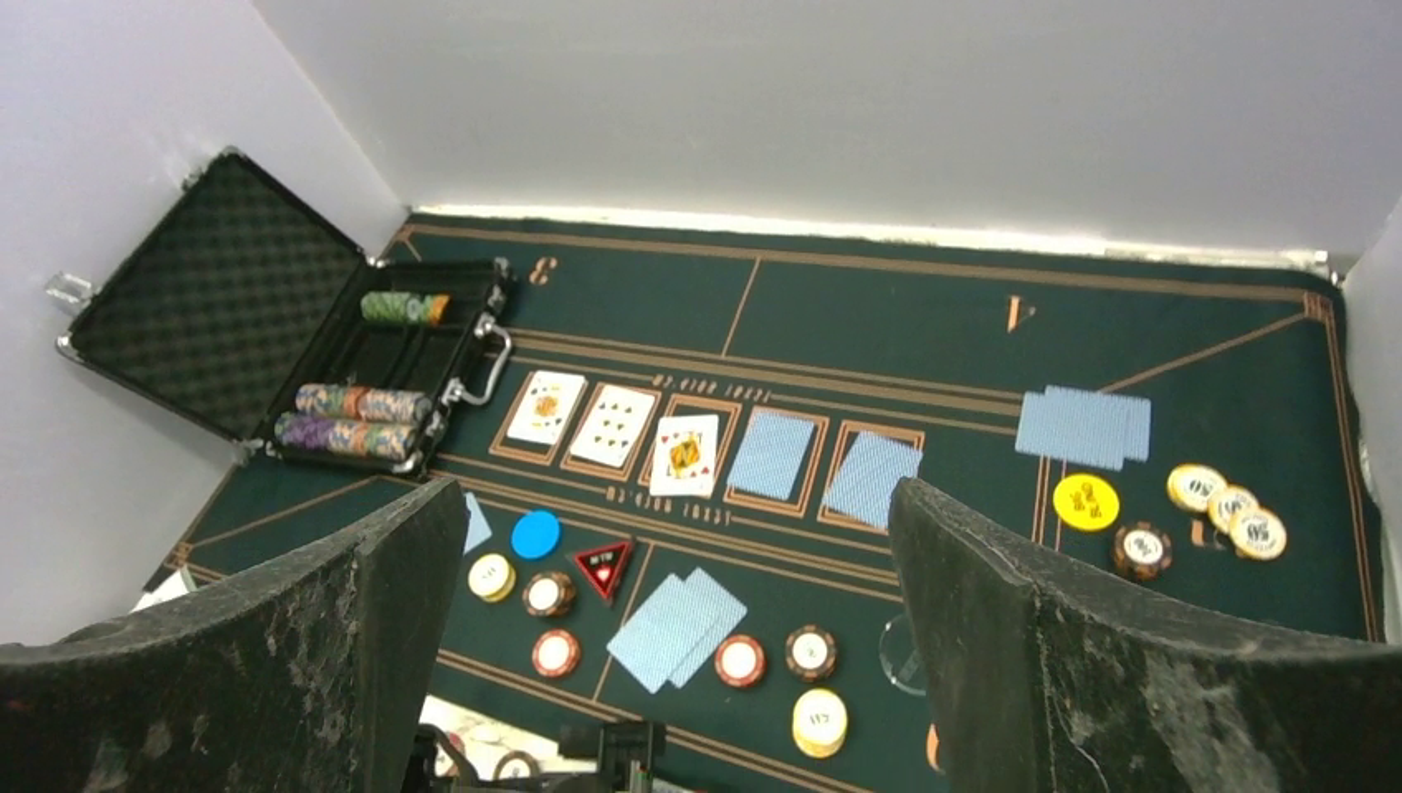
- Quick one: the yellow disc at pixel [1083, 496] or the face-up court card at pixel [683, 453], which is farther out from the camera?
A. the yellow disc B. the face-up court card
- B. the face-up court card
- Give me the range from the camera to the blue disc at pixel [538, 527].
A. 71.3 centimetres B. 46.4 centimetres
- A. 71.3 centimetres
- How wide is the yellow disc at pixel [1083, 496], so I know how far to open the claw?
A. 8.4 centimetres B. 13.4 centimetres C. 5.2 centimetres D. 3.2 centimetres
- C. 5.2 centimetres
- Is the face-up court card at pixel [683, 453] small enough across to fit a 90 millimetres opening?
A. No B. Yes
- B. Yes
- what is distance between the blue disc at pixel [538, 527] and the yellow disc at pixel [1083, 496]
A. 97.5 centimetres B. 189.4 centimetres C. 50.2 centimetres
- C. 50.2 centimetres
